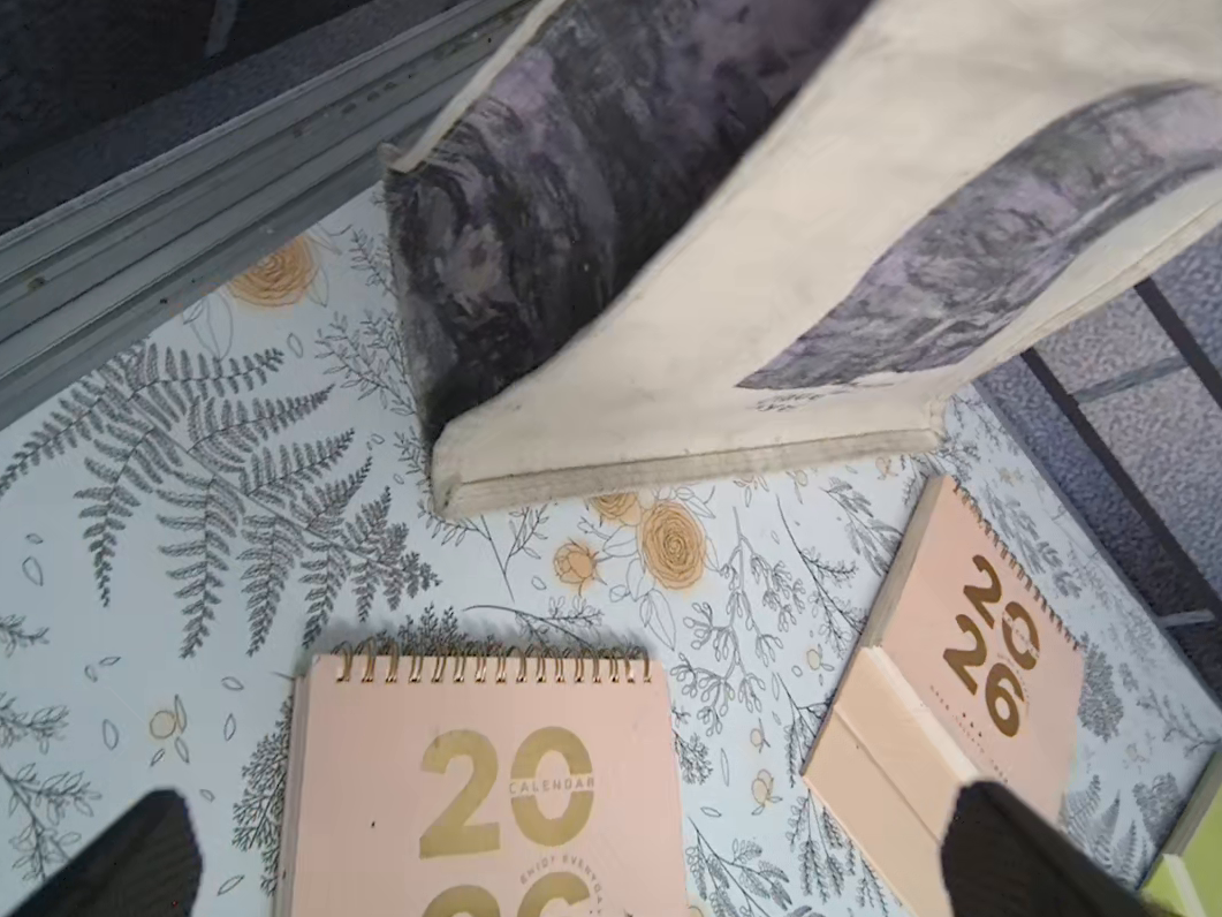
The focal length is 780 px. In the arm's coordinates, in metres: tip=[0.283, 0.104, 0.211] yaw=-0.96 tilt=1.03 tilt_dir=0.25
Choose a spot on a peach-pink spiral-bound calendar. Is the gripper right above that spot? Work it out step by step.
Peach-pink spiral-bound calendar: pixel (478, 880)
Going straight down, the gripper lands at: (244, 803)
Gap right in the picture ≈ 0.079 m
Gap up in the picture ≈ -0.022 m
Picture right, in the arm's axes = (cos(yaw), sin(yaw)) = (cos(-0.96), sin(-0.96)) = (0.574, -0.819)
Picture up, in the arm's axes = (-sin(yaw), cos(yaw)) = (0.819, 0.574)
Move = gap right * picture right + gap up * picture up = 0.079 * (0.574, -0.819) + (-0.022) * (0.819, 0.574) = (0.027, -0.077) m
Target = tip + move = (0.283, 0.104) + (0.027, -0.077) = (0.310, 0.027) m
Length of the move = sqrt(0.027^2 + (-0.077)^2) = 0.082 m
Lined up (within 0.02 m)? 0.082 >= 0.02, so no
